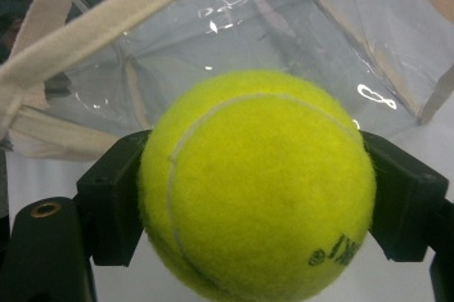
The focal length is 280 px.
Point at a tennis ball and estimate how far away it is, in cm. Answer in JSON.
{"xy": [256, 176], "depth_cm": 5.0}
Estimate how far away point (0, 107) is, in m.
0.092
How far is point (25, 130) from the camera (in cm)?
10.0
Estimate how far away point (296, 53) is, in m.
0.301
